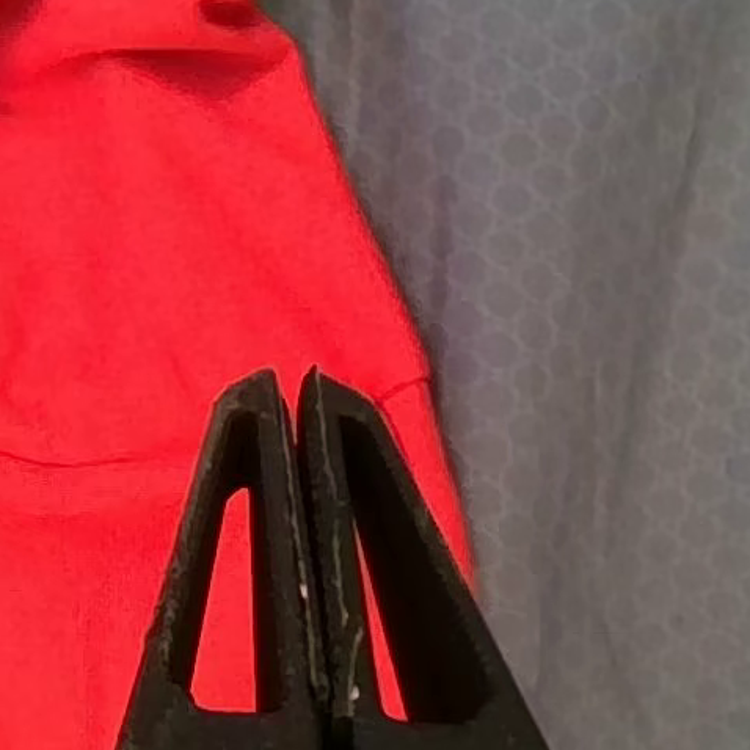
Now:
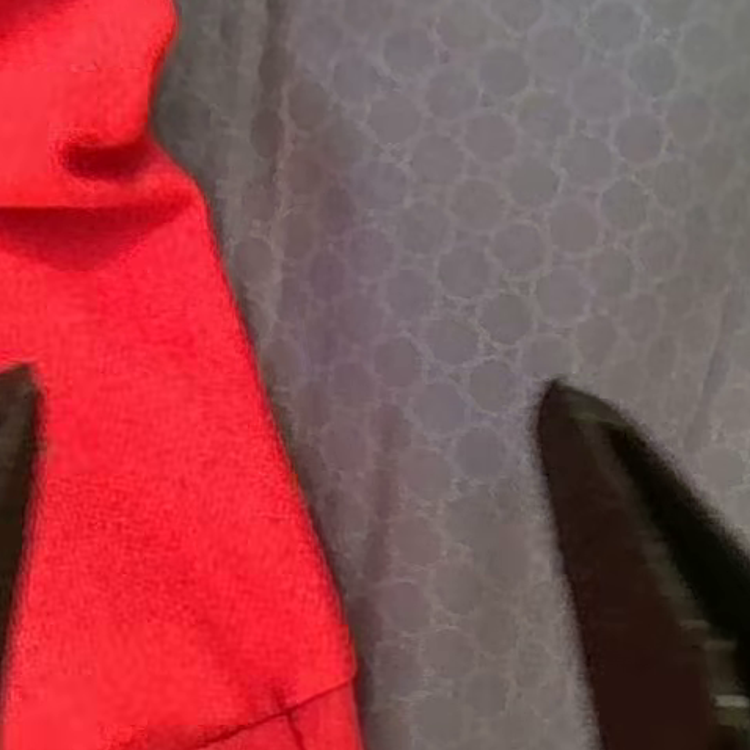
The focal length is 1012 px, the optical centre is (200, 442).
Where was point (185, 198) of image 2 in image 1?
[287, 51]
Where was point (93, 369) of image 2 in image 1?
[225, 168]
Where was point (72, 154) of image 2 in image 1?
[207, 7]
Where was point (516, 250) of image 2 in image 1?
[529, 55]
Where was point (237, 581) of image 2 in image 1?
[336, 314]
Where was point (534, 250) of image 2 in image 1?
[542, 54]
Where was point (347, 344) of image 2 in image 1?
[409, 141]
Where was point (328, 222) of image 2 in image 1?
[391, 54]
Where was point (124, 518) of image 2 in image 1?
[251, 272]
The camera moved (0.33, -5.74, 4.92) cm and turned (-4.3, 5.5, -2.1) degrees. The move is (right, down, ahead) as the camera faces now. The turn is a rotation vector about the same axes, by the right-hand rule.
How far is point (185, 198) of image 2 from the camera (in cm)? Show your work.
Match in image 1: (287, 51)
Lens distortion: small
Corrected for the turn = (287, 51) rotated by (4.3, -5.5, 2.1) degrees = (207, -35)
Parallax in y = -35 − 198 = -233 px
Pixels from centre = -35 − 442 = -477 px
Depth = (focal length × move down − pixels from centre × move ahead) ÷ parallax = (1012 × (-5.74) − (-477) × 4.92) ÷ (-233) = (-5808.88 − (-2346.84)) ÷ (-233) = -3462.04 ÷ (-233) = 14.9 cm
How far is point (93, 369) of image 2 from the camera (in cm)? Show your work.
Match in image 1: (225, 168)
Lens distortion: small
Corrected for the turn = (225, 168) rotated by (4.3, -5.5, 2.1) degrees = (139, 83)
Parallax in y = 83 − 369 = -286 px
Pixels from centre = 83 − 442 = -359 px
Depth = (focal length × move down − pixels from centre × move ahead) ÷ parallax = (1012 × (-5.74) − (-359) × 4.92) ÷ (-286) = (-5808.88 − (-1766.28)) ÷ (-286) = -4042.6 ÷ (-286) = 14.1 cm
